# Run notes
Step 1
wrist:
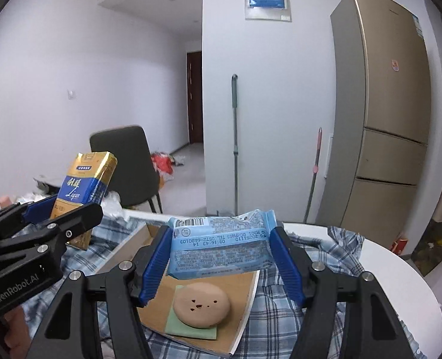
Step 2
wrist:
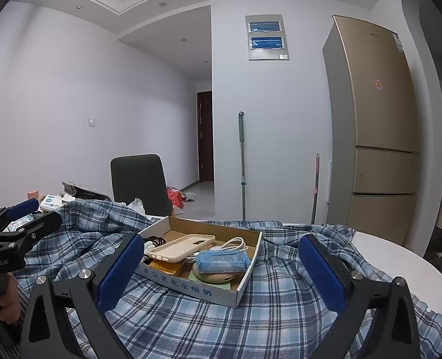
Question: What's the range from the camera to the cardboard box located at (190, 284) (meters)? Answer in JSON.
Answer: {"estimate_m": 0.234}

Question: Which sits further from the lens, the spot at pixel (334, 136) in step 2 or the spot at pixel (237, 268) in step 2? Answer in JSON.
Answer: {"estimate": "spot at pixel (334, 136) in step 2"}

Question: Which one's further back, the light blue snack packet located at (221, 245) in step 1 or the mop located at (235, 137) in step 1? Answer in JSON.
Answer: {"estimate": "mop"}

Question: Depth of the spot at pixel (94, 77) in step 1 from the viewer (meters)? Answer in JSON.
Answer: {"estimate_m": 1.409}

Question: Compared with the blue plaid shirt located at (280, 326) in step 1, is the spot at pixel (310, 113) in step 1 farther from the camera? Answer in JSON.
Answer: {"estimate": true}

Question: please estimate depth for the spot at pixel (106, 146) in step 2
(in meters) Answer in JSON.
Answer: {"estimate_m": 1.790}

